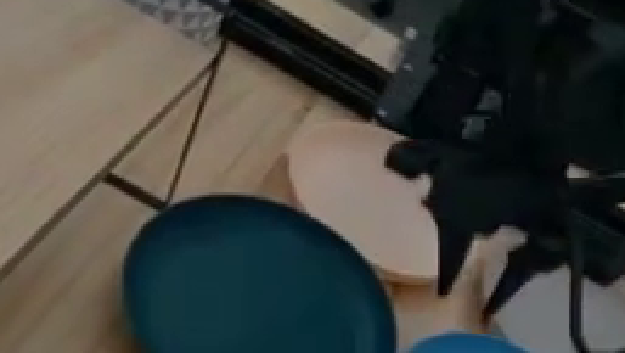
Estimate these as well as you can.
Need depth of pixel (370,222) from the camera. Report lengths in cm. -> 69.0 centimetres, roughly.
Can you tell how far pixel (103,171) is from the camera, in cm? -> Roughly 41.9 centimetres from the viewpoint.
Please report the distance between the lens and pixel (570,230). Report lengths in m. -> It's roughly 0.490 metres from the lens.
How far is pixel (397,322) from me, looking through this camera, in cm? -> Pixel (397,322) sits about 61.7 centimetres away.
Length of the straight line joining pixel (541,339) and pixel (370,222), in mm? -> I'd say 181 millimetres.
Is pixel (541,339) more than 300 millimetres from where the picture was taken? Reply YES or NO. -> YES
